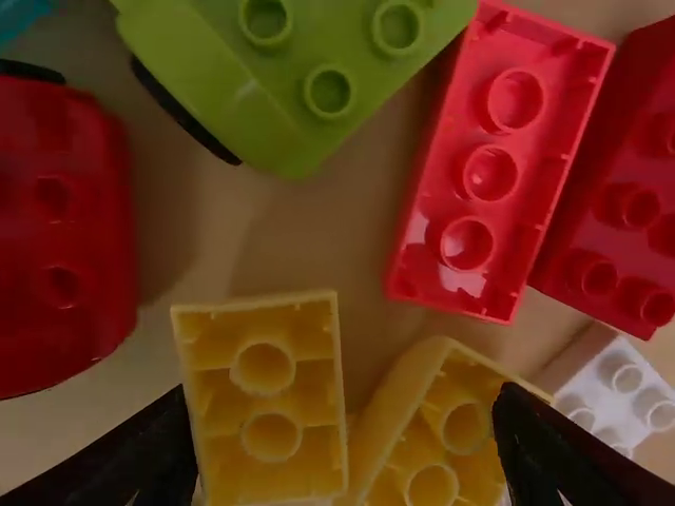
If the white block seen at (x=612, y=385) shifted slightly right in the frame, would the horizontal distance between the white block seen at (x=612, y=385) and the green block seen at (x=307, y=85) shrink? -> No
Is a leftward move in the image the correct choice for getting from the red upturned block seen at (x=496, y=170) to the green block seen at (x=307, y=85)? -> Yes
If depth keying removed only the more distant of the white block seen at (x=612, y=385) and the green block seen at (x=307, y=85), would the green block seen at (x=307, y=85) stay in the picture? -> Yes
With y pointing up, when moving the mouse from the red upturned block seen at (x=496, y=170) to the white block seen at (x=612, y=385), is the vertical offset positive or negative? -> Negative
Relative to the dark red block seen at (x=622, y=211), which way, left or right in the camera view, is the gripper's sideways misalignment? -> Left
